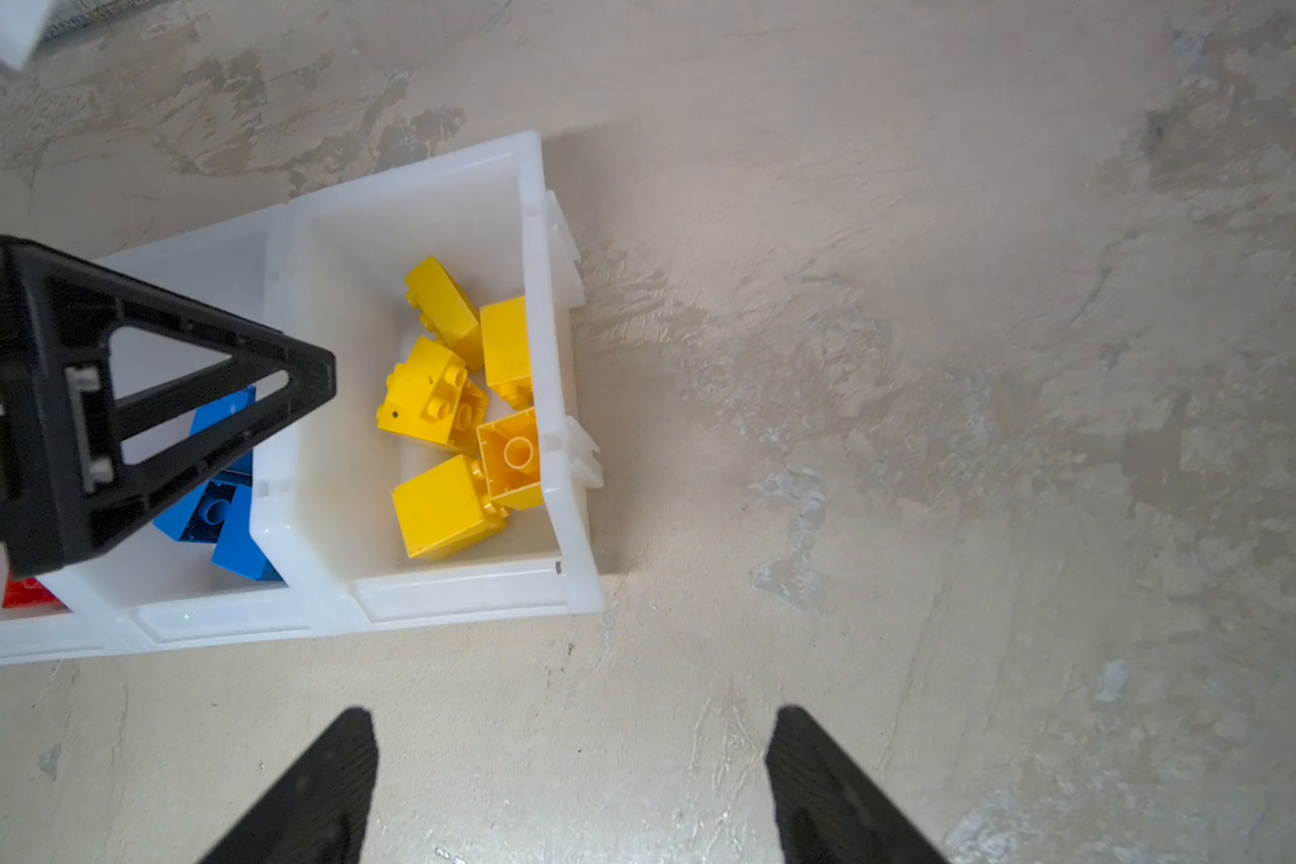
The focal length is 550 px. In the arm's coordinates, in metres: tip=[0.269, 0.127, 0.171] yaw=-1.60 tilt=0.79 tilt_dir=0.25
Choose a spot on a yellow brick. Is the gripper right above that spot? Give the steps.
Yellow brick: pixel (448, 513)
Going straight down, the gripper lands at: (665, 660)
Gap right in the picture ≈ -0.089 m
Gap up in the picture ≈ 0.058 m
Picture right, in the arm's axes = (cos(yaw), sin(yaw)) = (cos(-1.60), sin(-1.60)) = (-0.029, -1.000)
Picture up, in the arm's axes = (-sin(yaw), cos(yaw)) = (1.000, -0.029)
Move = gap right × picture right + gap up × picture up = -0.089 × (-0.029, -1.000) + 0.058 × (1.000, -0.029) = (0.061, 0.087) m
Target = tip + move = (0.269, 0.127) + (0.061, 0.087) = (0.330, 0.214) m
Distance to move = √(0.061² + 0.087²) = 0.106 m
Lined up (within 0.02 m)? 0.106 ≥ 0.02, so no
